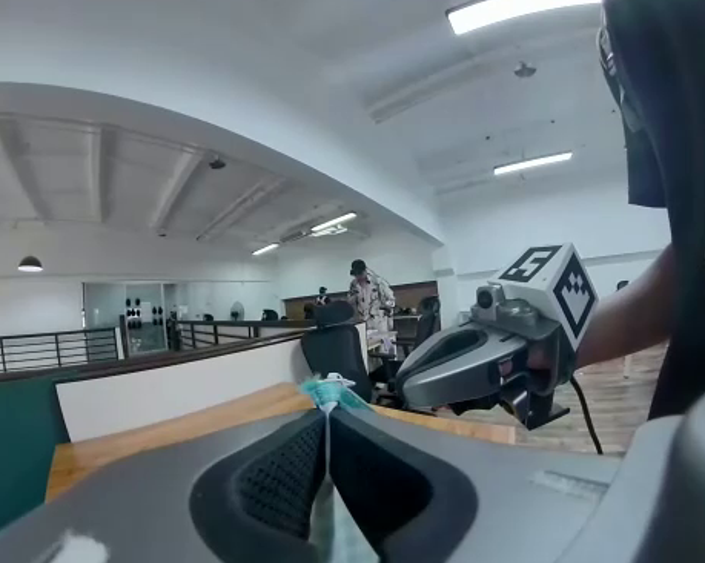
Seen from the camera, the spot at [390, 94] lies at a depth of 92.1 inches.
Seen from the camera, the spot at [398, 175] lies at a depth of 115.4 inches.
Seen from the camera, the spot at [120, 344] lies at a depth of 133.3 inches.
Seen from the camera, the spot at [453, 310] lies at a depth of 176.0 inches.
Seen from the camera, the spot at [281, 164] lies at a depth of 60.1 inches.
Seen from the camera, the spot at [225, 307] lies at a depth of 217.5 inches.
